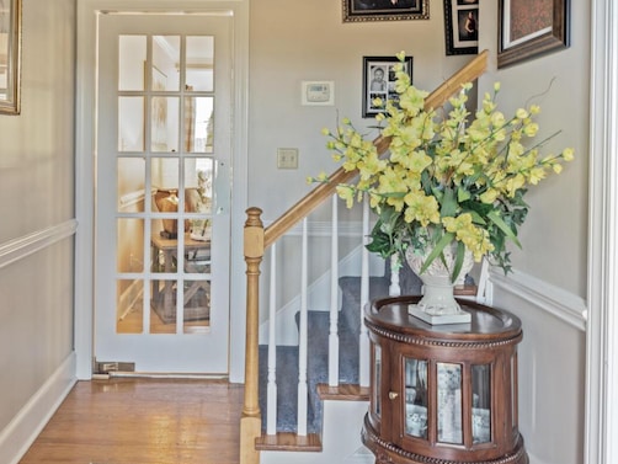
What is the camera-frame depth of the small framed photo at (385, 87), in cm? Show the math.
Edges: (373, 56), (373, 119)
Real size across the view ~ 34.4 cm
Size in the image = 119 - 56 = 63 px
Focal length ~ 610 px
Depth = focal length * real size / size in the image = 610 * 34.4 / 63 = 333.1 cm
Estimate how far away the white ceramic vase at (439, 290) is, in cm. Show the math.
Edges: (449, 245), (449, 325)
Real size across the view ~ 23.5 cm
Size in the image = 325 - 245 = 80 px
Depth = focal length * real size / size in the image = 610 * 23.5 / 80 = 179.2 cm
